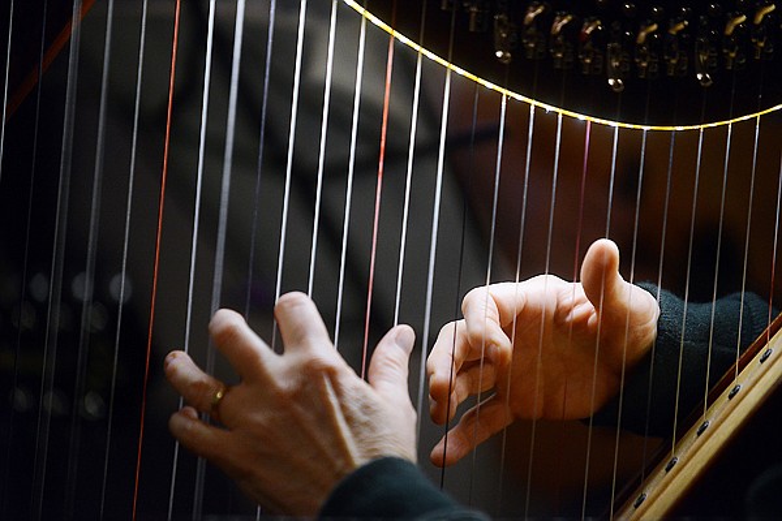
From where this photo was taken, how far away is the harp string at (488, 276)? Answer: approx. 102.7 centimetres
